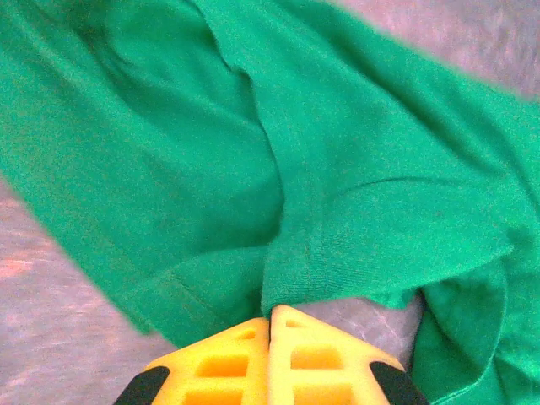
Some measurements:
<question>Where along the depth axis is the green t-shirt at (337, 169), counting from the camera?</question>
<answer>6.3 inches</answer>
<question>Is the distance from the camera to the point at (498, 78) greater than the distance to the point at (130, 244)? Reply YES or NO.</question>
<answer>YES</answer>
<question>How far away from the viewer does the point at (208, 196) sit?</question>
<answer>6.4 inches</answer>
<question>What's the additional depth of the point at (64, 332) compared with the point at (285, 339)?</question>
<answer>3.0 inches</answer>
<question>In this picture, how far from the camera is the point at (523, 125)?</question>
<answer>6.9 inches</answer>
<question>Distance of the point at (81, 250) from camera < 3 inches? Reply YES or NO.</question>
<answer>NO</answer>
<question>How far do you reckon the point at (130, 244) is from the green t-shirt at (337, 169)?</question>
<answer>4.2 inches</answer>
